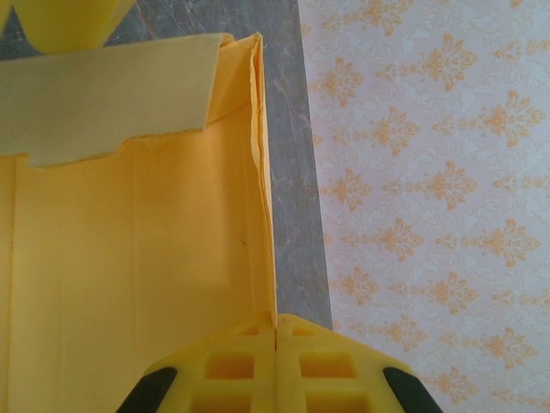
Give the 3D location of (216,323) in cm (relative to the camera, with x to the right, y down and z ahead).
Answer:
(-2.4, 4.6, 13.0)

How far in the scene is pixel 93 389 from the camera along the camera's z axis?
136 mm

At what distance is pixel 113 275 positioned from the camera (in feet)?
0.46

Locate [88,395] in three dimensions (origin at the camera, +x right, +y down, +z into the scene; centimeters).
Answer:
(-7.8, 7.8, 13.6)

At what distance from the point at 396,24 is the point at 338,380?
16.77 inches

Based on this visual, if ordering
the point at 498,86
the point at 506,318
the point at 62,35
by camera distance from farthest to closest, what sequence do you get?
the point at 506,318
the point at 498,86
the point at 62,35

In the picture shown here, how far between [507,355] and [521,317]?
2.31 inches

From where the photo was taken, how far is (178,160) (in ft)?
0.46

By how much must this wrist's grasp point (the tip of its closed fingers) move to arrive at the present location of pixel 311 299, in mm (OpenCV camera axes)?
(41, 86, 329)

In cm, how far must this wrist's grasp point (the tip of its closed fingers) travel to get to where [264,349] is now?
2.3

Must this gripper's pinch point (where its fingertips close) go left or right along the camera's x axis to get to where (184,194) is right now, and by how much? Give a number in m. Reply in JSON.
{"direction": "left", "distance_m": 0.039}

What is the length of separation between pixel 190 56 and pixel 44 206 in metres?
0.10

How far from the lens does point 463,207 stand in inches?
16.03

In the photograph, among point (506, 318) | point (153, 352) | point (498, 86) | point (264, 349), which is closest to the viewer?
point (264, 349)

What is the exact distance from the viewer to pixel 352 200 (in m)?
0.46

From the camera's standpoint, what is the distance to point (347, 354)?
0.07 m

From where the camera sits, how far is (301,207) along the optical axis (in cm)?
40.0

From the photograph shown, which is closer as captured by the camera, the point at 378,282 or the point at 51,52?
the point at 51,52

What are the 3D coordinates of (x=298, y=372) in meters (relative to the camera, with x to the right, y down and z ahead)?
(0.004, 0.032, 0.062)

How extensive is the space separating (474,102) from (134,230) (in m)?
0.39

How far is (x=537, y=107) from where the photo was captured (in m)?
0.35

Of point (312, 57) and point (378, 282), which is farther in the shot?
point (378, 282)

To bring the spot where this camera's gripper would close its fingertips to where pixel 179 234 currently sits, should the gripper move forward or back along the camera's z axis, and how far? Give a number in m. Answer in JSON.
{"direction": "forward", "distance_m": 0.043}

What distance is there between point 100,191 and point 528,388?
21.37 inches

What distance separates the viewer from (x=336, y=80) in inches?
16.98

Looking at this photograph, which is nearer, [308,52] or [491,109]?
[491,109]

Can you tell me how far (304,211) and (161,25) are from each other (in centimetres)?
25.7
